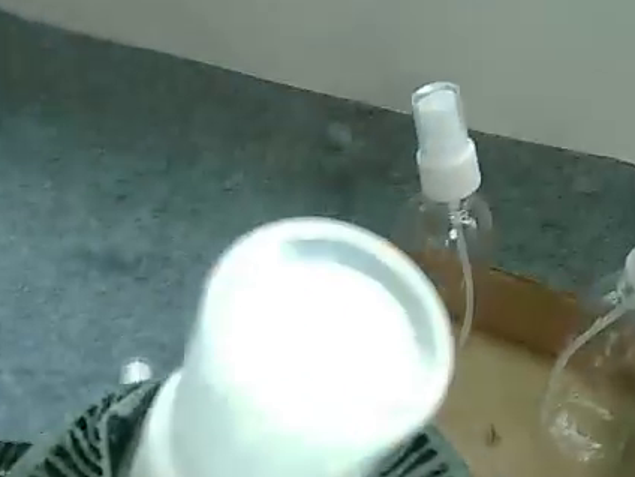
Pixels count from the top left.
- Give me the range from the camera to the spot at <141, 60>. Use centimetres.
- 53.9 cm.
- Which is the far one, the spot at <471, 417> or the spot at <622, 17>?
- The spot at <622, 17>.
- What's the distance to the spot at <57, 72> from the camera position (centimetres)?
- 53.2 cm.
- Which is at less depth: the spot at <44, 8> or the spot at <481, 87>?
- The spot at <481, 87>.
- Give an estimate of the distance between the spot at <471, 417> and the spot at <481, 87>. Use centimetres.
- 21.9 cm.
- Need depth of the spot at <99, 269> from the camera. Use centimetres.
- 38.9 cm.
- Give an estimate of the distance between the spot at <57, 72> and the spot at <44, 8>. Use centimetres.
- 8.7 cm.
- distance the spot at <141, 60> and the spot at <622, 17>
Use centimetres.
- 34.4 cm.
